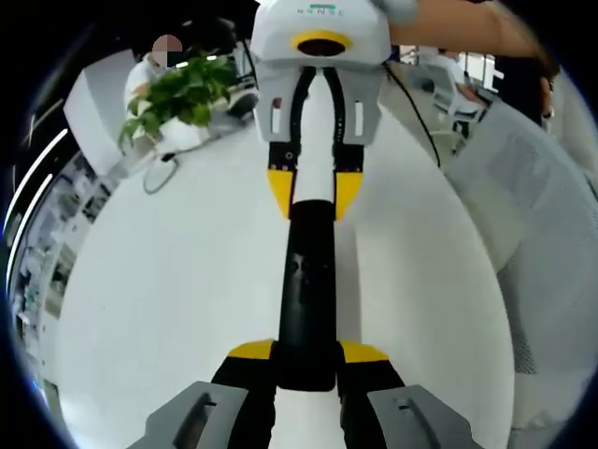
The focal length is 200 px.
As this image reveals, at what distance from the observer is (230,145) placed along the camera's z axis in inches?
16.51

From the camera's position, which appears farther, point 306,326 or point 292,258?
point 292,258

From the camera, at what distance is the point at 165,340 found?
16.6cm

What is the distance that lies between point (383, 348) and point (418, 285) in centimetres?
6.6

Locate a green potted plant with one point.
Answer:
(177, 93)

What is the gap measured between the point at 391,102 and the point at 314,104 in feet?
8.901

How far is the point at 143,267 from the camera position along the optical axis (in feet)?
0.788

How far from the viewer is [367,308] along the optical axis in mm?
162

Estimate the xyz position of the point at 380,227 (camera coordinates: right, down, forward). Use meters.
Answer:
(0.078, -0.014, 0.208)

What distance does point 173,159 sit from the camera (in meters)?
0.486

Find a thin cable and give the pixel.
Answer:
(153, 178)

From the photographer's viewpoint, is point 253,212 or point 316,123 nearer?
point 253,212

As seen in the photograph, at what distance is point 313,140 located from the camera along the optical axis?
348mm

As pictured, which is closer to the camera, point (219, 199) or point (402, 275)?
point (402, 275)

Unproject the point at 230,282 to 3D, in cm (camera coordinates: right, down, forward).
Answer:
(-8.6, 4.5, 20.1)

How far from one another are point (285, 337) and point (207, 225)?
0.214 m

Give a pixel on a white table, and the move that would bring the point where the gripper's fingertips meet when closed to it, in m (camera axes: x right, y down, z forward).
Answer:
[168,280], offset (-0.188, 0.003, 0.092)

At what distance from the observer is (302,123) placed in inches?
16.27

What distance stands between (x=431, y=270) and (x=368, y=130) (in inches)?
5.57

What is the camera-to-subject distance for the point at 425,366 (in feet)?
0.395

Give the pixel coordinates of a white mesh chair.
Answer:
[538, 244]
